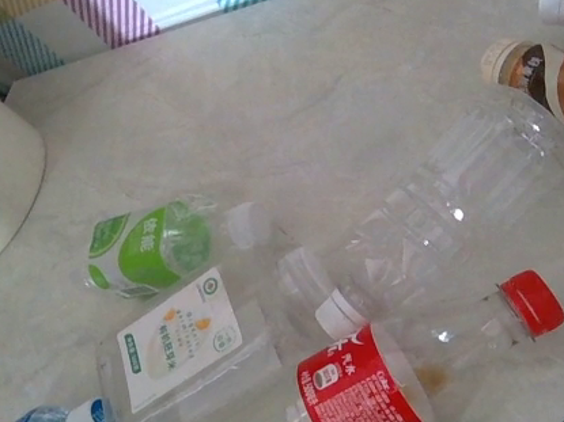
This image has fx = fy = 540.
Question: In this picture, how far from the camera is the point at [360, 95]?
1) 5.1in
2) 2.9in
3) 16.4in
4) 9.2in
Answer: 3

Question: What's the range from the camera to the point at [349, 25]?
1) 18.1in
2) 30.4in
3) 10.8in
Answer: 1

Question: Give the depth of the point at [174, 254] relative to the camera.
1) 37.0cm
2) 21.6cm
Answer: 1

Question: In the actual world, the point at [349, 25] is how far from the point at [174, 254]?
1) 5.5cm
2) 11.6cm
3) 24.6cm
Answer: 3

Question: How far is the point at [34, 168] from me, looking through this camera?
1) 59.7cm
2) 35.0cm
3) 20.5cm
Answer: 1

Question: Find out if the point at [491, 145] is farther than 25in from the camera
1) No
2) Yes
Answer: 1

